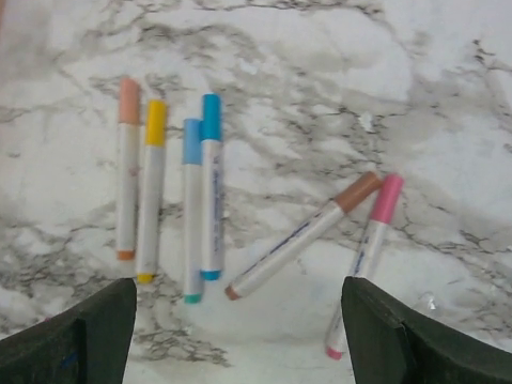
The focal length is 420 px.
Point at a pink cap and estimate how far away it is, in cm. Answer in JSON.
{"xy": [383, 208], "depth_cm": 26.2}
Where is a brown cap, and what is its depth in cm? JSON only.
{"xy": [369, 183], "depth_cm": 26.5}
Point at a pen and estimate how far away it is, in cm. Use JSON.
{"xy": [331, 213], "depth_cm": 26.5}
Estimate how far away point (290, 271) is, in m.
0.280
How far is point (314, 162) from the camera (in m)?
0.276
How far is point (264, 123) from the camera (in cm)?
28.0
